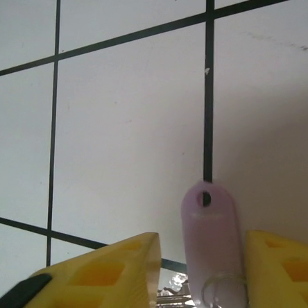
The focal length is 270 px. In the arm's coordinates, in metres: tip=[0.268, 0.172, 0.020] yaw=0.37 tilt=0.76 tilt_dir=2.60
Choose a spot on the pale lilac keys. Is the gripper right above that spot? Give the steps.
Pale lilac keys: at (209, 221)
Where the gripper would land: (213, 240)
Error right in the picture: about -0.002 m
Error up in the picture: about 0.007 m
Picture right, in the arm's axes = (cos(yaw), sin(yaw)) = (cos(0.37), sin(0.37)) = (0.932, 0.362)
Picture up, in the arm's axes = (-sin(yaw), cos(yaw)) = (-0.362, 0.932)
Move = error right * picture right + error up * picture up = -0.002 * (0.932, 0.362) + 0.007 * (-0.362, 0.932) = (-0.004, 0.006) m
Target = tip + move = (0.268, 0.172) + (-0.004, 0.006) = (0.264, 0.178) m
Length of the move = sqrt((-0.004)^2 + 0.006^2) = 0.007 m
Lined up (within 0.02 m)? 0.007 < 0.02, so yes
